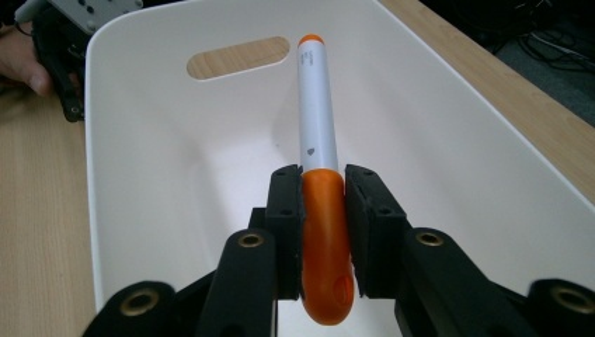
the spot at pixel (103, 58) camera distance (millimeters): 177
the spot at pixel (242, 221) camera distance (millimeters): 263
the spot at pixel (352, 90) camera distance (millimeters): 256
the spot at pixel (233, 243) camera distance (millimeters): 66
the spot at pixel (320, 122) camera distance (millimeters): 117
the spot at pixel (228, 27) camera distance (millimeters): 213
